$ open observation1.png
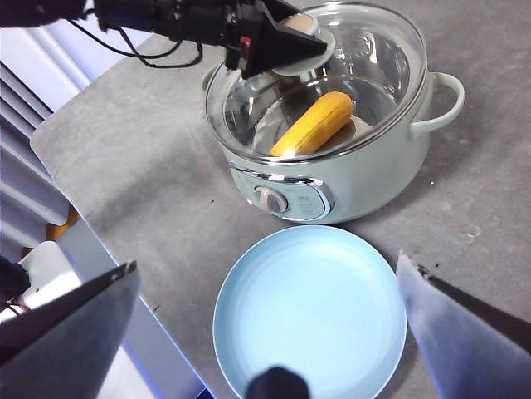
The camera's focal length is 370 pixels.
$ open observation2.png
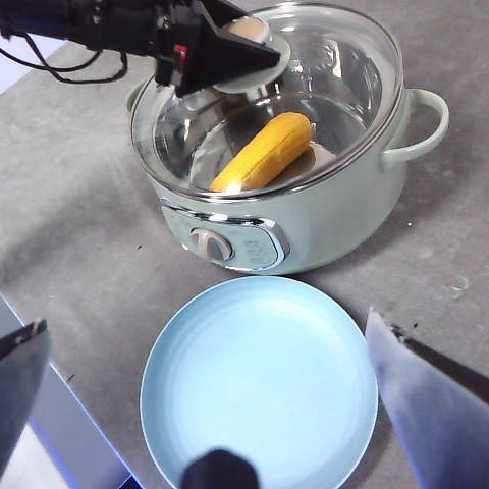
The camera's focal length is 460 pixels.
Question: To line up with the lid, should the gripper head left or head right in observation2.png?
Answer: right

